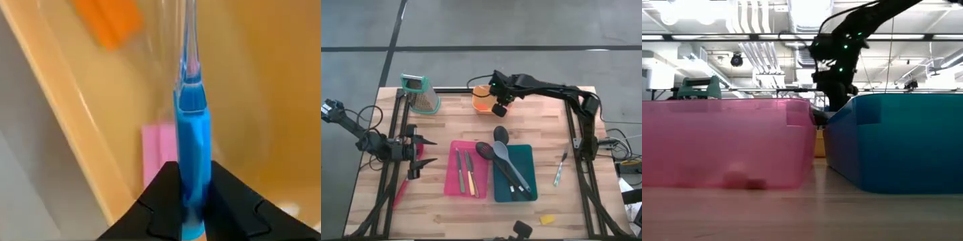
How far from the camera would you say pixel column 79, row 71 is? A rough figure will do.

~0.20 m

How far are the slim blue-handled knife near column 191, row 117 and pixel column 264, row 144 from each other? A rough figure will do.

~0.15 m

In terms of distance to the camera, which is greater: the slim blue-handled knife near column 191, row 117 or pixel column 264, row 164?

Pixel column 264, row 164

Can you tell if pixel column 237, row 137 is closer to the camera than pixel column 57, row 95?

No

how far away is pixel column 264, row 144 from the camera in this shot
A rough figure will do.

~0.22 m

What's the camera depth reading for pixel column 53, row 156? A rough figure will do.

~0.20 m

